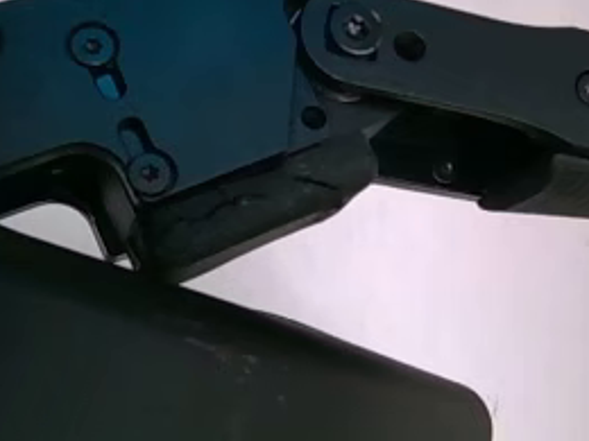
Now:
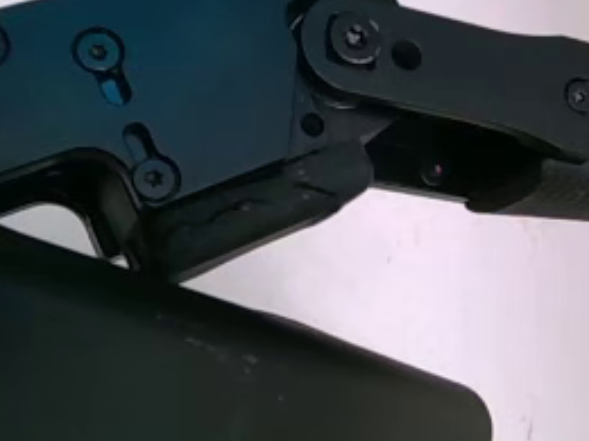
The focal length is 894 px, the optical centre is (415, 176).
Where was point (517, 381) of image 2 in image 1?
[485, 361]
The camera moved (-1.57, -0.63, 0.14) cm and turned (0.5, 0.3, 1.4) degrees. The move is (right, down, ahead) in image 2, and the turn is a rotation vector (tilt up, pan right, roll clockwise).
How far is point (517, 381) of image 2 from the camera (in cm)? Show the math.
Match in image 1: (485, 361)
Lens distortion: small
Without the rotation = (485, 361) rotated by (-0.5, -0.3, -1.4) degrees = (485, 367)
Disparity in x = 485 - 517 = -32 px
Pixels from centre = 485 - 415 = 70 px
Depth = (focal length * move right - pixels from centre * move ahead) / disparity = (894 * (-1.57) - 70 * 0.14) / (-32) = (-1403.58 - 9.8) / (-32) = -1413.38 / (-32) = 44.2 cm
